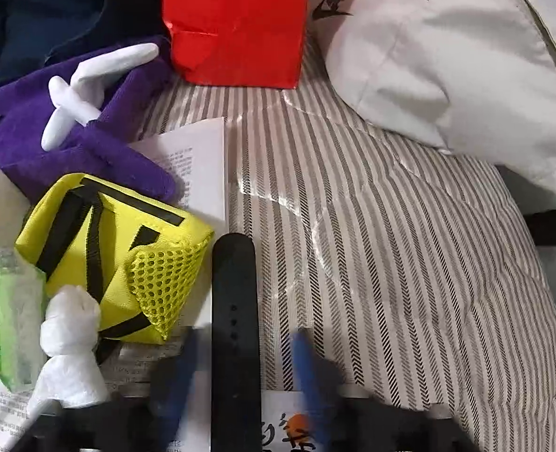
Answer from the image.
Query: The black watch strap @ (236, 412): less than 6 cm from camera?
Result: Nope.
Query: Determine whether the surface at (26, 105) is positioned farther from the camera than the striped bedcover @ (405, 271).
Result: Yep.
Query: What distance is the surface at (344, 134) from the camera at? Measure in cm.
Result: The surface at (344, 134) sits about 21 cm away.
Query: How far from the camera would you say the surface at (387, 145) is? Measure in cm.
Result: Maybe 21 cm.
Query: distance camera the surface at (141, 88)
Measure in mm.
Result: 199 mm.
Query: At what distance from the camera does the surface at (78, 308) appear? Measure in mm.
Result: Approximately 85 mm.
